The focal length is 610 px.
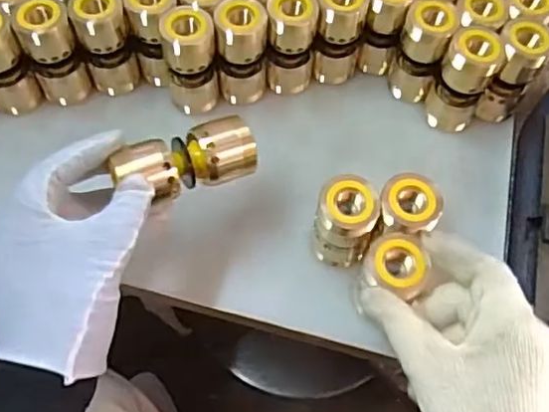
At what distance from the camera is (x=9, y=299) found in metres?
0.334

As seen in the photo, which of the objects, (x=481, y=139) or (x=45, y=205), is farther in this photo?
(x=481, y=139)

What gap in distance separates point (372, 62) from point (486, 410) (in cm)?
32.1

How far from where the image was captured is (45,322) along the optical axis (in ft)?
1.068

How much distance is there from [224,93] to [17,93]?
17.2 centimetres

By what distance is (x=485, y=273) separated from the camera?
0.358 meters

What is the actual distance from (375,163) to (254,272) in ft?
0.444

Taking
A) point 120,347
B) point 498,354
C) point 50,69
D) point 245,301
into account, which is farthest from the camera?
point 120,347

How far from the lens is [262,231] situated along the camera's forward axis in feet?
1.525

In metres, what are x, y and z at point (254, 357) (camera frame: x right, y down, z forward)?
(-0.036, 0.272, 1.135)

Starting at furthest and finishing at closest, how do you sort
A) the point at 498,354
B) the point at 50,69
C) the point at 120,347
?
the point at 120,347
the point at 50,69
the point at 498,354

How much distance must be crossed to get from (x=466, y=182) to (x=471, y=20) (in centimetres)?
13.1

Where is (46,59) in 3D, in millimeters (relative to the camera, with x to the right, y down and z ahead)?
(-178, -115, 466)

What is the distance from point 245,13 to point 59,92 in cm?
17.7

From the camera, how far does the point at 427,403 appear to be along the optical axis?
13.81 inches

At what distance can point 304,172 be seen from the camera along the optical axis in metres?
0.478

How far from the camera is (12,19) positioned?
44.6 cm

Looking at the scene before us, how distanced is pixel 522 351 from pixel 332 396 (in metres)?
0.813

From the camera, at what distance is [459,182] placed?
49.6cm

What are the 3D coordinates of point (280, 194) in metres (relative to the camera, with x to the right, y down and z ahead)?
(0.005, -0.010, 0.472)

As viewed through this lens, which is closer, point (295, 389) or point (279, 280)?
point (279, 280)

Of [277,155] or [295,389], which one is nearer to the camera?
[277,155]

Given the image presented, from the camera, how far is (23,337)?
0.328 m
